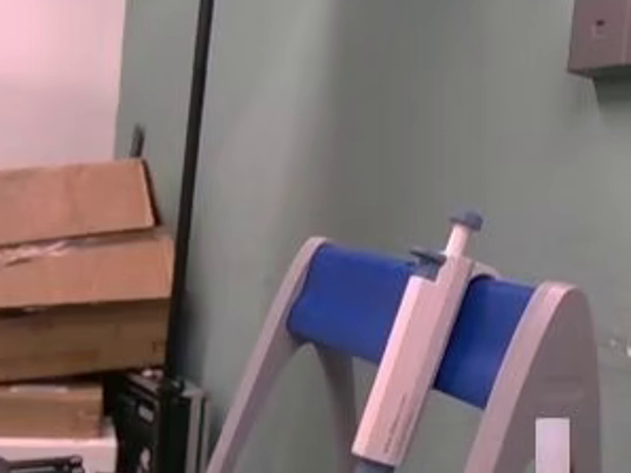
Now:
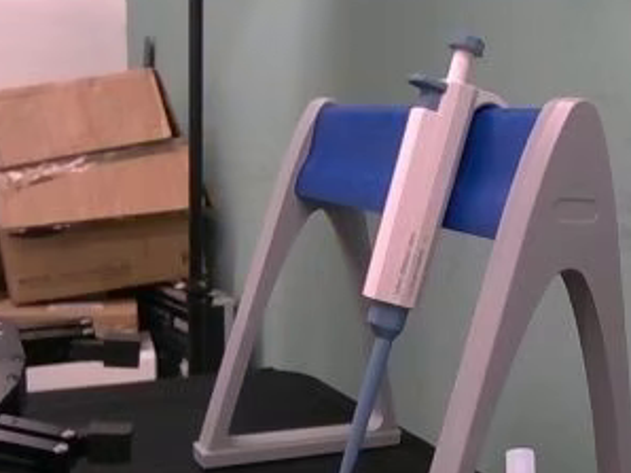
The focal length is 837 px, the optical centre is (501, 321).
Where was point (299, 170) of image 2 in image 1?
[291, 306]
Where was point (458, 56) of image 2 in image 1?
[457, 229]
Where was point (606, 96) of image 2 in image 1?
[587, 235]
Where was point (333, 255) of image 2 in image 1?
[307, 356]
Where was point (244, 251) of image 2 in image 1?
[217, 344]
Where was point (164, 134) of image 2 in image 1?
[147, 223]
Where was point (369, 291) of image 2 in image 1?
[358, 448]
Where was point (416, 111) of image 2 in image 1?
[414, 280]
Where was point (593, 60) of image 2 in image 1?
[576, 199]
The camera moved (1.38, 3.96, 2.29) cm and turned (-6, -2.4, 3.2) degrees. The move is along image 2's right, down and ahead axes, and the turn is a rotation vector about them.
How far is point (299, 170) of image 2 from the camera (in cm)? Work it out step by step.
Same point in image 1: (291, 306)
Lens distortion: small
Without the rotation = (291, 306) rotated by (6, 2.4, -3.2) degrees = (324, 229)
Disparity in y = 229 − 170 = 59 px
Pixels from centre = 229 − 321 = -92 px
Depth = (focal length × move down − pixels from centre × move ahead) / disparity = (837 × 3.96 − (-92) × 2.29) / 59 = (3314.52 − (-210.68)) / 59 = 3525.2 / 59 = 59.7 cm
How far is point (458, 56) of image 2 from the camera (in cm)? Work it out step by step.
Same point in image 1: (457, 229)
Lens distortion: small
Without the rotation = (457, 229) rotated by (6, 2.4, -3.2) degrees = (484, 141)
Disparity in y = 141 − 56 = 85 px
Pixels from centre = 141 − 321 = -180 px
Depth = (focal length × move down − pixels from centre × move ahead) / disparity = (837 × 3.96 − (-180) × 2.29) / 85 = (3314.52 − (-412.2)) / 85 = 3726.72 / 85 = 43.8 cm
